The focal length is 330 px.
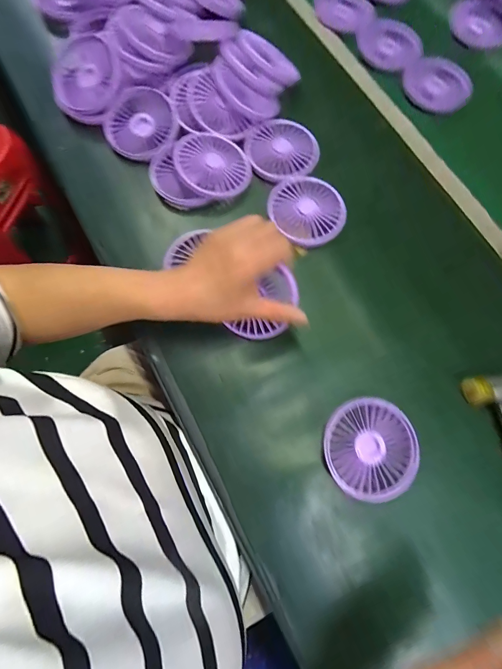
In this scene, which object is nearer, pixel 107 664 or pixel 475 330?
pixel 107 664

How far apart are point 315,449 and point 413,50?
575mm

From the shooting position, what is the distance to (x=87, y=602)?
0.155 meters

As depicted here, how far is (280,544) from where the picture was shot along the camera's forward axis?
29.9cm

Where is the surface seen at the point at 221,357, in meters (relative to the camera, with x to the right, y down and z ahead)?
(-0.033, 0.025, 0.365)

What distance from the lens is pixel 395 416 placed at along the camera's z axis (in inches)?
12.77

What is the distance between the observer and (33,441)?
7.46 inches

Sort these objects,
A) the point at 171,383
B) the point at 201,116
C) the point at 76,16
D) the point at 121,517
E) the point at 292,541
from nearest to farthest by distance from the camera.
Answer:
the point at 121,517
the point at 292,541
the point at 171,383
the point at 201,116
the point at 76,16

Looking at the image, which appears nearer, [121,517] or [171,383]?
[121,517]

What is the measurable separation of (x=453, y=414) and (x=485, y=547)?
0.126 metres

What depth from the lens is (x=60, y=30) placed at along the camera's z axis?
18.02 inches

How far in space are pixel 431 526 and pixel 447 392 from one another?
0.459 ft

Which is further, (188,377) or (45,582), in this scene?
(188,377)

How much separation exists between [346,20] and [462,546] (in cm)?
68.9

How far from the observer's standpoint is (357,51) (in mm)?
467

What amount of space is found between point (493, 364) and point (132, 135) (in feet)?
1.642

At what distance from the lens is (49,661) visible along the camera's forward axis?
5.20 inches

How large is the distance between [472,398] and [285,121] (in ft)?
1.274

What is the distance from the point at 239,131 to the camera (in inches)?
16.51

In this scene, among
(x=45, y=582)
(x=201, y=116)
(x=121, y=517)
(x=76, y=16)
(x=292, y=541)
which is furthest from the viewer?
(x=76, y=16)

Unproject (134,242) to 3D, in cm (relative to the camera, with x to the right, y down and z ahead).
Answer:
(-14.1, -11.2, 40.4)

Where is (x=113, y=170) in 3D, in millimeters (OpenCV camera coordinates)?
(-183, -218, 442)

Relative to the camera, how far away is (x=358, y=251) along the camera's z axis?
1.502 feet
